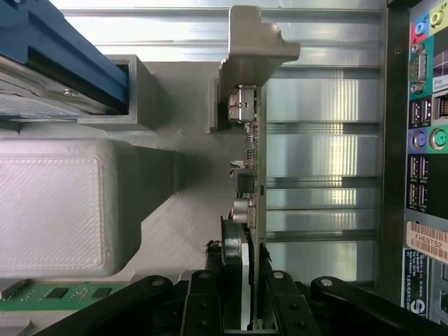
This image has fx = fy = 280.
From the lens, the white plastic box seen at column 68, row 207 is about 5.2cm away.
